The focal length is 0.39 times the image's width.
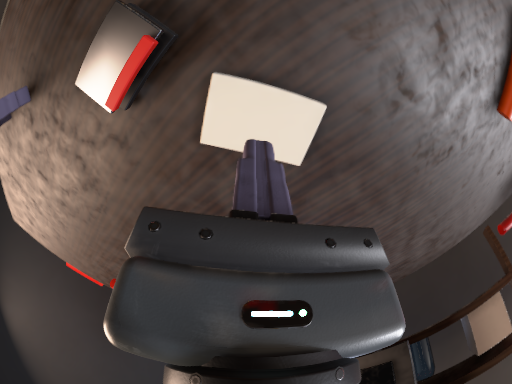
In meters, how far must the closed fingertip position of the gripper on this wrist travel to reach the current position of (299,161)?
0.093

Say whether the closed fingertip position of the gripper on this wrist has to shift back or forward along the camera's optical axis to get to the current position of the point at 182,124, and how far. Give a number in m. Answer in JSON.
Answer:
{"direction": "forward", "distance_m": 0.054}

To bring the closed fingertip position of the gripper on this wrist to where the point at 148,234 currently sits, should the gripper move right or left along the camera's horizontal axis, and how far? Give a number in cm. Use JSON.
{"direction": "left", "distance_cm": 3.5}

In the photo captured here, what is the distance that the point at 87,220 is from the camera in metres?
0.318

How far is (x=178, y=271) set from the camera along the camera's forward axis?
4.9cm

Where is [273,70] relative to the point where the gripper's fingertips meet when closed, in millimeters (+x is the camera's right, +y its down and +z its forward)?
(17, -91, 19)

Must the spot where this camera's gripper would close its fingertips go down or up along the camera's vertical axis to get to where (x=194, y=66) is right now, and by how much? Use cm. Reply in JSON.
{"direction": "up", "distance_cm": 9.7}

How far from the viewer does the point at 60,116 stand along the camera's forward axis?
0.568 feet

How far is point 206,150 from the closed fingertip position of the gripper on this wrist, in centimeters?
10.0

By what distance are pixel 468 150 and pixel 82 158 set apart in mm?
664

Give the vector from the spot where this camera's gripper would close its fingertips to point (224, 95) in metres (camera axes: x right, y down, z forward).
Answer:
(-0.031, -0.067, 0.026)

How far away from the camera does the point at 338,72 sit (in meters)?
0.167

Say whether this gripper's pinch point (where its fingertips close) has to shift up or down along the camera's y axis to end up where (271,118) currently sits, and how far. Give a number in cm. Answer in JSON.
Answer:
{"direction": "up", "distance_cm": 4.8}

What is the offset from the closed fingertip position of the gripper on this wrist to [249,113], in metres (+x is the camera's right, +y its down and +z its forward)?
(-0.007, -0.052, 0.039)

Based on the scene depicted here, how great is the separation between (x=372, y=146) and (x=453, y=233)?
1.732 feet

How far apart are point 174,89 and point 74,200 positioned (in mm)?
320

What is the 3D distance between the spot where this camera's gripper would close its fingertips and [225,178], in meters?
0.113

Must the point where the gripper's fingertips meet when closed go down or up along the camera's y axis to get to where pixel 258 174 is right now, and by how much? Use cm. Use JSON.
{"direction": "down", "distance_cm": 1.8}

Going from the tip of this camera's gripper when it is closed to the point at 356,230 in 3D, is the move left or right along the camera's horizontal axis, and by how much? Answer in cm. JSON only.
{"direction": "right", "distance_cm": 4.0}

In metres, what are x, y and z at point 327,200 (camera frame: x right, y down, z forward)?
(0.107, 0.013, 0.284)
